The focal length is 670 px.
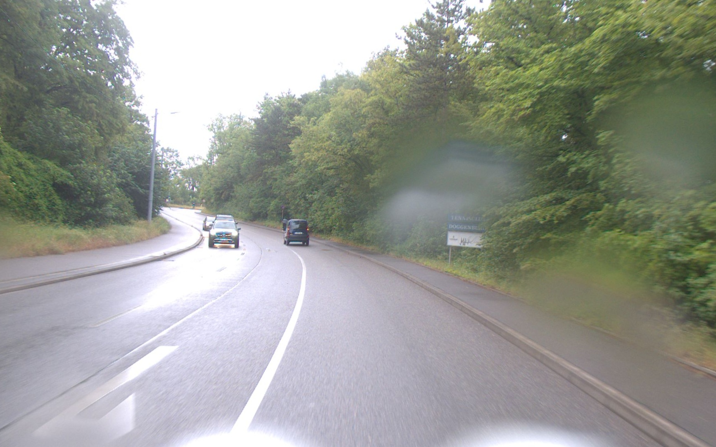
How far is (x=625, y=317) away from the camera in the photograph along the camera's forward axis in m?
9.83

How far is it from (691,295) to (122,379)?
765 cm

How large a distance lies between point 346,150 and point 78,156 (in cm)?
1491

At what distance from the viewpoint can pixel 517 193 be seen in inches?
749

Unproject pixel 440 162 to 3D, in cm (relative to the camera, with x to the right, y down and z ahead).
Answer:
(430, -303, 3461)

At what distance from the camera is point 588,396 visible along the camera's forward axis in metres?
6.36

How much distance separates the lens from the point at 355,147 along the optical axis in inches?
1608

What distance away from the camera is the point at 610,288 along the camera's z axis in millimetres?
11079

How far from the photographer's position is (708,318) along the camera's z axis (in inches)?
363

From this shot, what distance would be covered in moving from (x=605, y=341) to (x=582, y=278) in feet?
15.5

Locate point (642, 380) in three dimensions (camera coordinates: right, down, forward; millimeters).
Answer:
(2768, 1458, 6407)

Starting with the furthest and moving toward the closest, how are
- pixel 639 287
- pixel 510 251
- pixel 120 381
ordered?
pixel 510 251, pixel 639 287, pixel 120 381

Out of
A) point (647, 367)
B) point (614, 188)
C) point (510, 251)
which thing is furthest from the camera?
point (510, 251)

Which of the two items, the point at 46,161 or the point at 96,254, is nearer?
the point at 96,254

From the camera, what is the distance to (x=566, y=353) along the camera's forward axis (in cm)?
785

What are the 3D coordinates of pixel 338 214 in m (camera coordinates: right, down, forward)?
(-1.48, -0.66, 50.45)

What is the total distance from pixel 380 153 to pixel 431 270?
693 inches

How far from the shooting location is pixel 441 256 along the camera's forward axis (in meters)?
27.8

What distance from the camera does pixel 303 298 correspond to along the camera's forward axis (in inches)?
588

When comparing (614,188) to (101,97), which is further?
(101,97)

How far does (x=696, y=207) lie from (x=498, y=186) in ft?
30.6

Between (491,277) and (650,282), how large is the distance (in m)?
7.80

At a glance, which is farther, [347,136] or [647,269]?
[347,136]
